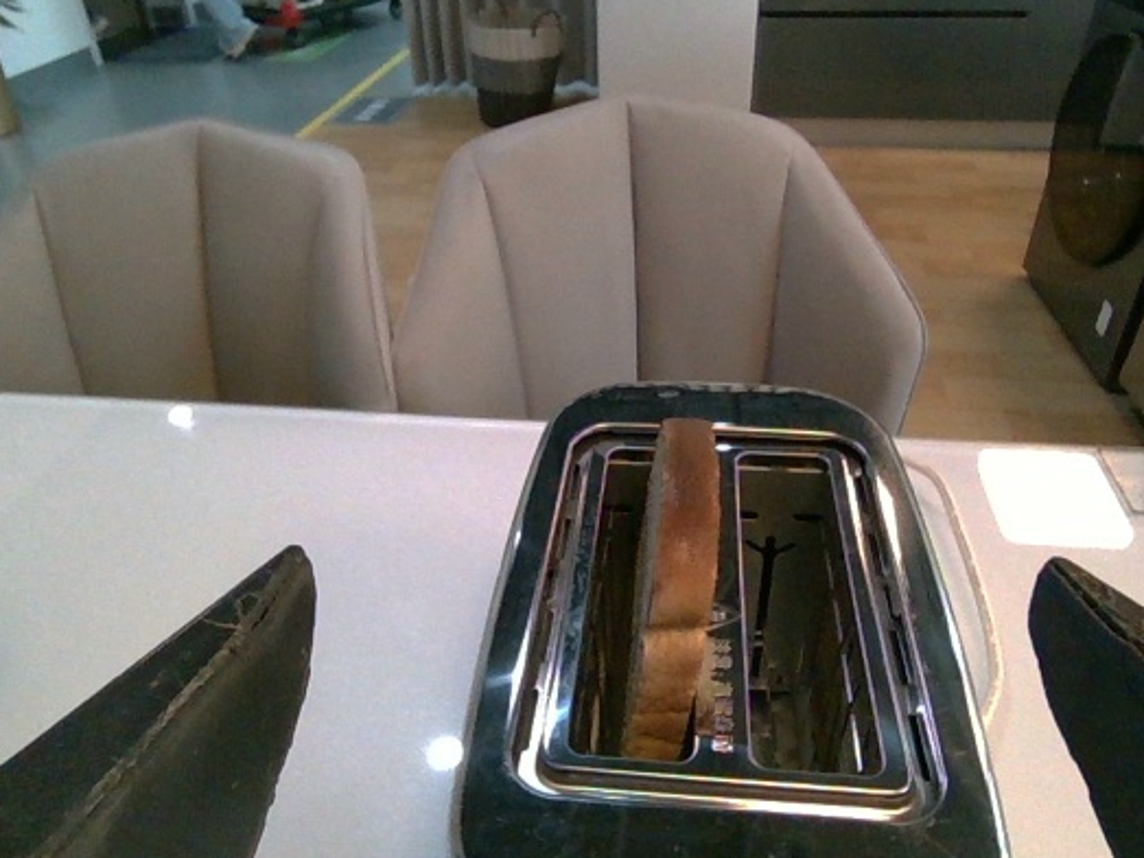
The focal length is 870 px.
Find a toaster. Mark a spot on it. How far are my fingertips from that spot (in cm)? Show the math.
Where the fingertips would meet: pixel (667, 583), depth ≈ 10.0 cm
Toaster: pixel (830, 778), depth ≈ 24.1 cm
Ahead = object depth - fingertip depth = 24.1 - 10.0 = 14.1 cm
Right of the fingertips ≈ 5.6 cm
Down from the fingertips ≈ 8.6 cm
Distance = √(ahead² + right² + down²) = √(14.1² + 5.6² + 8.6²) = 17.4 cm
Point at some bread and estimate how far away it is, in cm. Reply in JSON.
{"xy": [679, 543], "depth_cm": 26.5}
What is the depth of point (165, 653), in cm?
7.9
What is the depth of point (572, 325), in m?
0.880
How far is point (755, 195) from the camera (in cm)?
86.3
